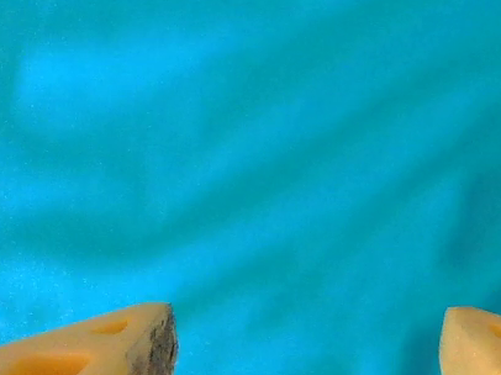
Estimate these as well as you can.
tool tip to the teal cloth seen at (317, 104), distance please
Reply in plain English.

0.111 meters, roughly.

